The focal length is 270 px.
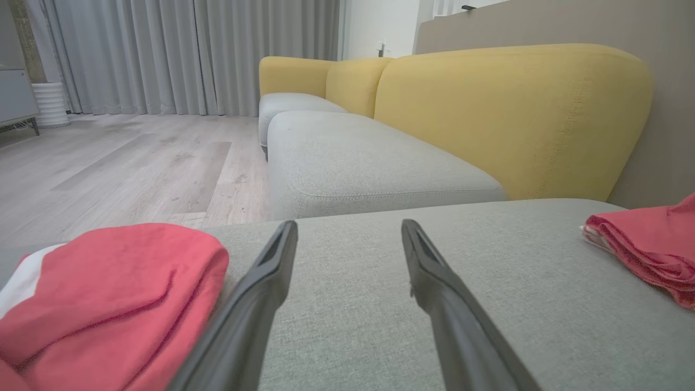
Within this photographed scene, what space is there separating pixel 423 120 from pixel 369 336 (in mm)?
1021

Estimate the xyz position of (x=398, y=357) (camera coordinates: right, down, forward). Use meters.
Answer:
(0.032, 0.096, 0.168)

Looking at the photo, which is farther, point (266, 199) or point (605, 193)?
point (266, 199)

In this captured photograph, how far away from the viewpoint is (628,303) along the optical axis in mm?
226

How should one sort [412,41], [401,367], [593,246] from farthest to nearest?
1. [412,41]
2. [593,246]
3. [401,367]

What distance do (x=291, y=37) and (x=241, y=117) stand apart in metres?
1.067

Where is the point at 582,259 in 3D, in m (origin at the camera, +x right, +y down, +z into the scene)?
(0.262, 0.058, 0.286)

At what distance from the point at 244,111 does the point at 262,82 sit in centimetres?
83.7

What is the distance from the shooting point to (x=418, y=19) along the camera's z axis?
1.566m

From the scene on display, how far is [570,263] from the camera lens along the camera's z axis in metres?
0.278

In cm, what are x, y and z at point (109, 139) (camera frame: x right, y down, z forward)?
(-172.9, -49.8, 185.8)

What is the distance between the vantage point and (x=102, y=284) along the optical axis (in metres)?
0.164

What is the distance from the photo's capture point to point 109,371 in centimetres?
11.2

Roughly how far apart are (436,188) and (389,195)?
0.116m

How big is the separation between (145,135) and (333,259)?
2442mm

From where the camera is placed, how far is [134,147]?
172.8 cm

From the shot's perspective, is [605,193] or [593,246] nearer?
[593,246]

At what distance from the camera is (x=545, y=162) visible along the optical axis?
0.622 metres

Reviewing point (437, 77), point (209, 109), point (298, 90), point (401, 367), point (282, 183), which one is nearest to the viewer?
point (401, 367)

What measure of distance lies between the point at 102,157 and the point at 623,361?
7.148ft

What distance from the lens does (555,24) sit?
2.783ft

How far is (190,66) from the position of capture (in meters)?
2.773
